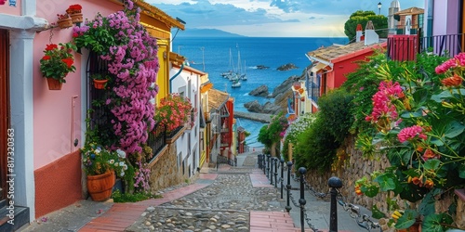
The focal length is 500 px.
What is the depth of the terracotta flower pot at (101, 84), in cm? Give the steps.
Edges: (93, 81), (107, 81)
Physical size ≈ 23.9 cm
Size in the image = 107 − 93 = 14 px
Distance = focal length × physical size / size in the image = 500 × 23.9 / 14 = 853.6 cm
